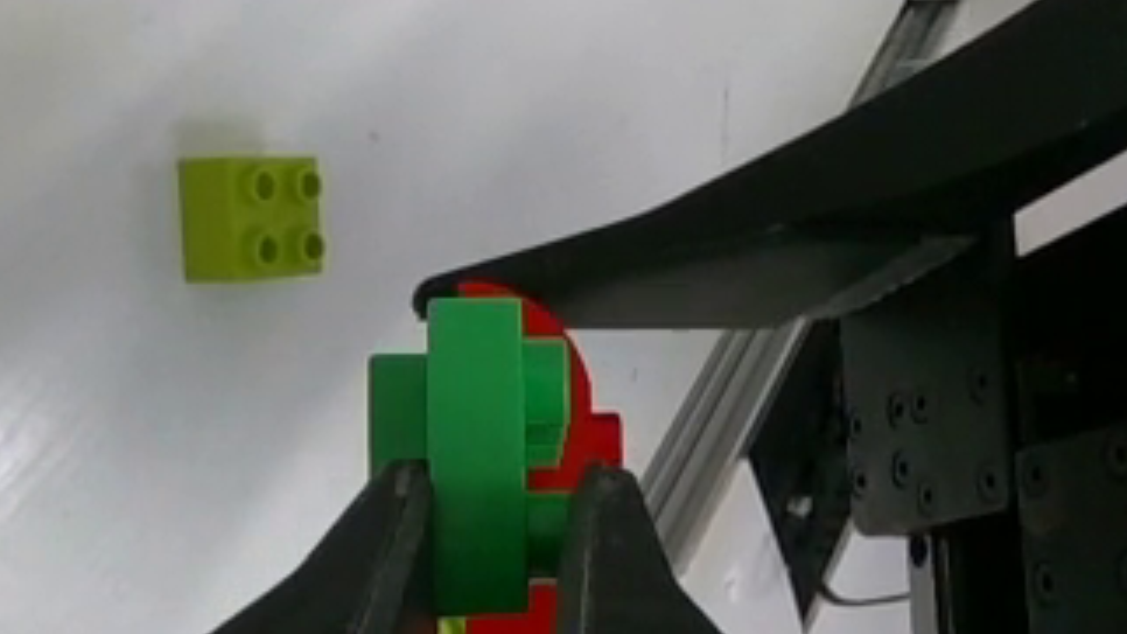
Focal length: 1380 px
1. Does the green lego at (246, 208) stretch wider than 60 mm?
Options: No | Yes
No
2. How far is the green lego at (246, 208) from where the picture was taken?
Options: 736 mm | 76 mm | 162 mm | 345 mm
345 mm
